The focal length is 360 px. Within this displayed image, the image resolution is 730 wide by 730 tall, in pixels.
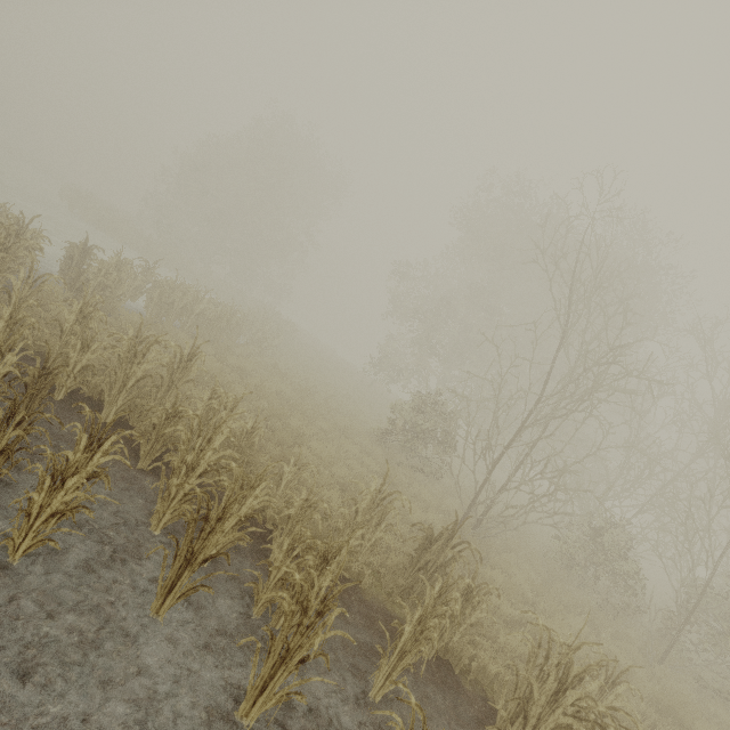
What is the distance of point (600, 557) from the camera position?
11.4 metres

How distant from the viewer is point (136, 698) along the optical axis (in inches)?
123

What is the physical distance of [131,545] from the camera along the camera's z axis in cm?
444

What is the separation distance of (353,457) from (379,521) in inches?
192

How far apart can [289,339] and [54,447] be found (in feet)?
67.9

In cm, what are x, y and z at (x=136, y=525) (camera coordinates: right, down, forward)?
(-297, 208, 475)

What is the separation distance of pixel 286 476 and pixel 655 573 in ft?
90.5

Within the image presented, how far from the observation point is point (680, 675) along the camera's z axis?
9.34m

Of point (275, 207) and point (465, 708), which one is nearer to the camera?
point (465, 708)

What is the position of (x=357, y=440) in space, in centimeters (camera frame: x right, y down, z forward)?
(-25, 261, 1254)

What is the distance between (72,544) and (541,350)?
84.8ft

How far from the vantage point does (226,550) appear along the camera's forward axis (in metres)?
5.20

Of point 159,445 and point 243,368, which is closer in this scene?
point 159,445

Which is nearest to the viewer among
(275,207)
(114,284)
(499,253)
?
(114,284)

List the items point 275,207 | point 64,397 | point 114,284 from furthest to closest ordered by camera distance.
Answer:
point 275,207 → point 114,284 → point 64,397

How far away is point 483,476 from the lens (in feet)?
66.1

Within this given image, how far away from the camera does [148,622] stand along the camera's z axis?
375cm

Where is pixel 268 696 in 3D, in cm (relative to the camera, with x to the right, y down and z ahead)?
(-88, 302, 332)

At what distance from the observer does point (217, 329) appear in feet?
47.1

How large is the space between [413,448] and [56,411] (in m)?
10.7
